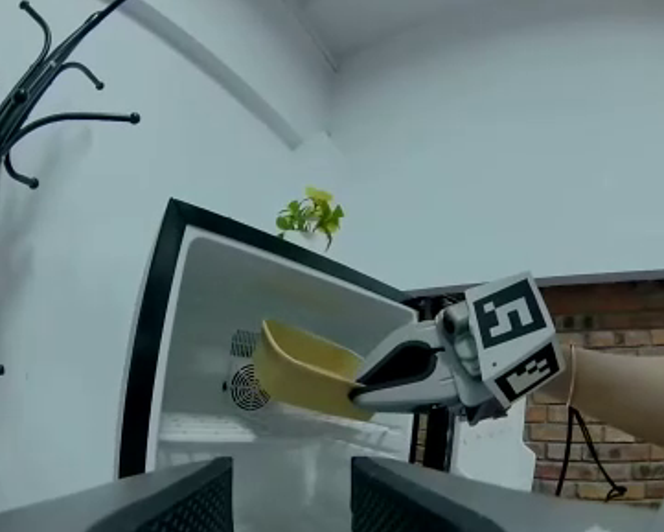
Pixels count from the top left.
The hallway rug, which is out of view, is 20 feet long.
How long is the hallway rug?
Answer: 20 feet
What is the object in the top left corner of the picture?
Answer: It is a dark rack with curved, ball-tipped hooks, like a coat stand.
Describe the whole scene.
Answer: A hand-held gripper with black-and-white square markers is holding a yellow container in front of an open, white-lined fridge. A leafy green plant sits on top of the fridge, and a dark hook rack stands to the left. The walls are pale, with some exposed brick on the right.
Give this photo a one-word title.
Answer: Fridge
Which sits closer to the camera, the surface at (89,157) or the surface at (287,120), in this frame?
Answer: the surface at (89,157)
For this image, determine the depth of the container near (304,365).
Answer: 23 cm
